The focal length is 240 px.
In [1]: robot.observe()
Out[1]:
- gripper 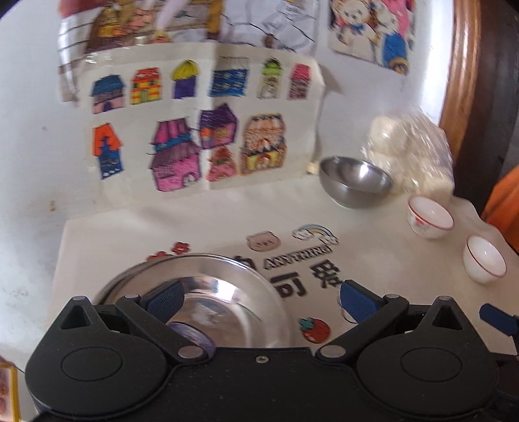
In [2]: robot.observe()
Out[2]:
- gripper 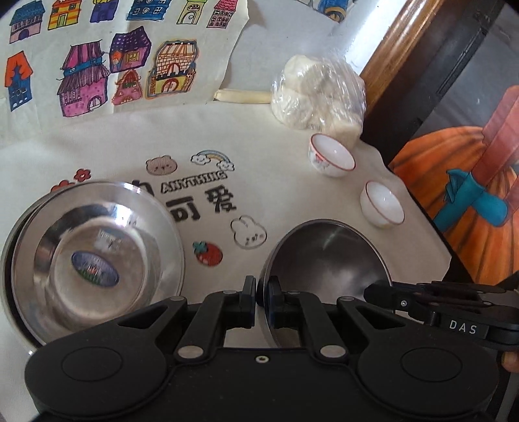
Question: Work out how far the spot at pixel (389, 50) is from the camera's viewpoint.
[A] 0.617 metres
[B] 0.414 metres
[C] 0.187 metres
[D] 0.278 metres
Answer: B

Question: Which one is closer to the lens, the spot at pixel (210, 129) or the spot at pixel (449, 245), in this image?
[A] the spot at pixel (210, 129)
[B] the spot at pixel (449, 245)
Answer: A

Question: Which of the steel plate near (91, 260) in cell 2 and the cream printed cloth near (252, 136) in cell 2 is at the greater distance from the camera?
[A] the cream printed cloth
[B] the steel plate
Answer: A

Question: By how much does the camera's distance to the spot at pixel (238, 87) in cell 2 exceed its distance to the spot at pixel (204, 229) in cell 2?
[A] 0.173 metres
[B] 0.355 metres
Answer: A

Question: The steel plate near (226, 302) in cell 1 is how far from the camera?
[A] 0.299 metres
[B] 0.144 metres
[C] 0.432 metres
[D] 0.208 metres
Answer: D

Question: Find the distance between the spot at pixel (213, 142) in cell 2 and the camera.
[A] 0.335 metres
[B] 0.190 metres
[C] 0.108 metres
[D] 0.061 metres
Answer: A

